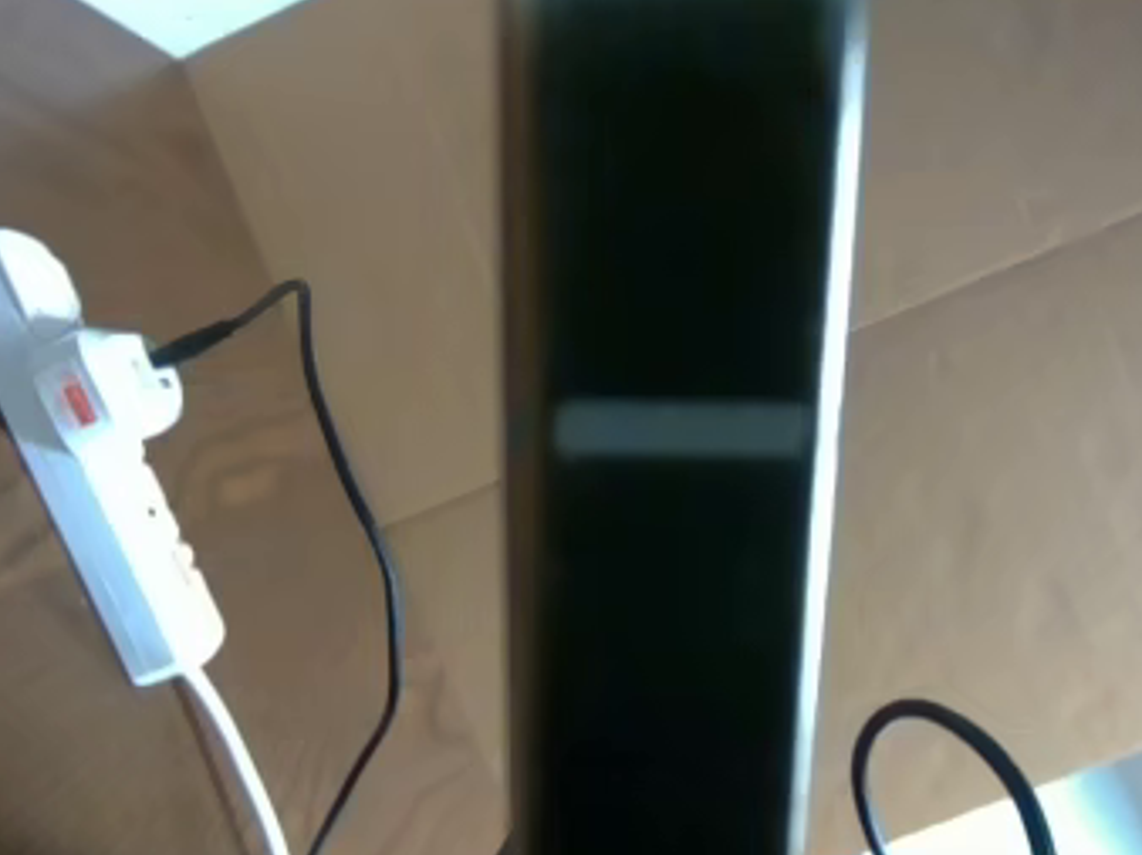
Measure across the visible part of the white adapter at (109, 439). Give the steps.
Physical span ≈ 20.4 cm
Edges: (7, 232), (213, 650)
Apparent span = √((213 - 7)² + (650 - 232)²) = 466 px
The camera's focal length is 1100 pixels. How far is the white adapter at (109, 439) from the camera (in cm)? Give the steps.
Distance from the camera = focal length · physical span / apparent span = 1100 · 20.4 / 466 = 48.2 cm
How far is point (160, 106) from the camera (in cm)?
80.5
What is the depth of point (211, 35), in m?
0.868
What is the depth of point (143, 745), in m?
0.472
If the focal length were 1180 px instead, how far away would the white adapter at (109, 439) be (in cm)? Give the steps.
Distance from the camera = focal length · physical span / apparent span = 1180 · 20.4 / 466 = 51.7 cm
